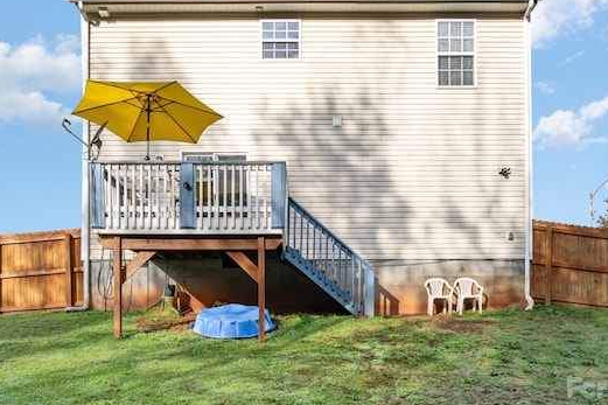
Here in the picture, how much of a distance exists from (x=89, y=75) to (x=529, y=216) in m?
9.69

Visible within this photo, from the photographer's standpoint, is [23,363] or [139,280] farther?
[139,280]

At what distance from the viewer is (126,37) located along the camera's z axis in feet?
41.5

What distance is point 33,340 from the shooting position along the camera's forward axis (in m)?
10.6

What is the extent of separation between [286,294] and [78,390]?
5.49 metres

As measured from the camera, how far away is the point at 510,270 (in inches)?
495

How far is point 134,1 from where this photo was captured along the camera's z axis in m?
12.4

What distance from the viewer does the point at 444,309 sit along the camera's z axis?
40.0 feet

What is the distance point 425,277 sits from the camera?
12452 mm

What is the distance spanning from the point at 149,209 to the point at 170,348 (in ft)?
7.46

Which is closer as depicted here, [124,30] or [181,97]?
[181,97]

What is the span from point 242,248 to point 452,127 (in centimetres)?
539

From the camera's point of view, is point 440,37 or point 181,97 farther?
point 440,37

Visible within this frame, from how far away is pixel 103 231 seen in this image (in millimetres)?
10007

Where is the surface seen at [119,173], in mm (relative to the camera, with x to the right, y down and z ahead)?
(-3094, -491, 10111)

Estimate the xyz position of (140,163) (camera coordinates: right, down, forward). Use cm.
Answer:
(-273, -64, 1006)

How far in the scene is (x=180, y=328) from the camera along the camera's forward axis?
10827 millimetres

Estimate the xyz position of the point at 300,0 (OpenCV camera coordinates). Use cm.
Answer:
(-7, -413, 1222)

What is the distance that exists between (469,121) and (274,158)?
13.7 feet

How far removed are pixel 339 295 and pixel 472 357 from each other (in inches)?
125

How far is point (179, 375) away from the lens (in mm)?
8083
